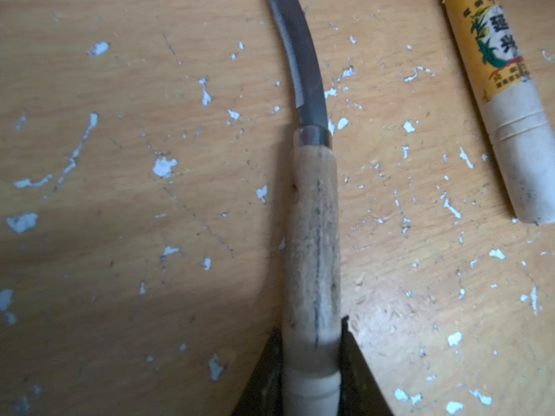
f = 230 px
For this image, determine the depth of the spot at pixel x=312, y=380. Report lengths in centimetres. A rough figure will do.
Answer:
8
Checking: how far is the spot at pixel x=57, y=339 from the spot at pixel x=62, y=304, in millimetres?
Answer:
11
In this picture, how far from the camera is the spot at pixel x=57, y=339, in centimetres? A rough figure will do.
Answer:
9
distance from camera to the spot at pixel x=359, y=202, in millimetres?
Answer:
108
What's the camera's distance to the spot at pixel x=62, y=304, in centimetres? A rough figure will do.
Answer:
9
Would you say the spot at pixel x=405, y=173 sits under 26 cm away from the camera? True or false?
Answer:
true
